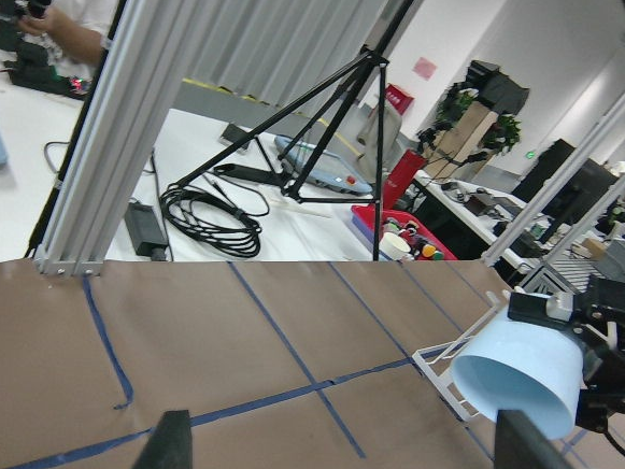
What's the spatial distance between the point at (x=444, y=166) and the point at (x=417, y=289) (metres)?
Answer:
1.331
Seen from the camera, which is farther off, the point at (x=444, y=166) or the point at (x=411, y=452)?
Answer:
point at (x=444, y=166)
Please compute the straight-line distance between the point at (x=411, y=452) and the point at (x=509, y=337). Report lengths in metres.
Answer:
0.324
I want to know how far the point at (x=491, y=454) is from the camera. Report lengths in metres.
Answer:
0.741
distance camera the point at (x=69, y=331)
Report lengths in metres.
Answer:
0.511
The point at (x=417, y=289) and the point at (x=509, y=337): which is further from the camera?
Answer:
point at (x=417, y=289)
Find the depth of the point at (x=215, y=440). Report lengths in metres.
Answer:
0.506
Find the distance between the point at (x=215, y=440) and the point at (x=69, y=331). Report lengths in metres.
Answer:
0.187
